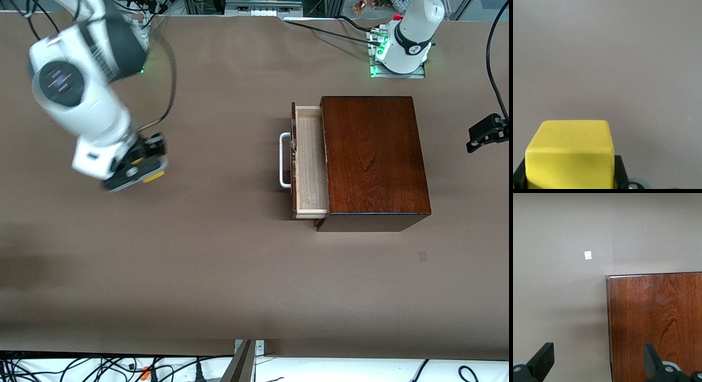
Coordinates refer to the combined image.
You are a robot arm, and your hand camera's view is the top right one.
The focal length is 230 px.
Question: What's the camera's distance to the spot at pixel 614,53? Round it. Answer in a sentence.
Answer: Relative to the camera, the spot at pixel 614,53 sits at a depth of 17in.

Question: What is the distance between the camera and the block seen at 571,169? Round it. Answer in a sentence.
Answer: In camera coordinates, the block seen at 571,169 has a depth of 5in.

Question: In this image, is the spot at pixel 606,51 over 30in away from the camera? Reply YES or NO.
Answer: NO

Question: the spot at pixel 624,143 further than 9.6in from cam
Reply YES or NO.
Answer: YES

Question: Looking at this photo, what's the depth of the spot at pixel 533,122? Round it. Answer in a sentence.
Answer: Relative to the camera, the spot at pixel 533,122 sits at a depth of 18in.

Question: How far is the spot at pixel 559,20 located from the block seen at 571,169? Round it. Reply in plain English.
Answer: Straight-line distance, the spot at pixel 559,20 to the block seen at 571,169: 14in.

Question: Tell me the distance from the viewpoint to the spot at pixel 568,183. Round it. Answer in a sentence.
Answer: The z-distance from the camera to the spot at pixel 568,183 is 5in.

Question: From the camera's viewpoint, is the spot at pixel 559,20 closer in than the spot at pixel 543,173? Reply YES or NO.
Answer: NO

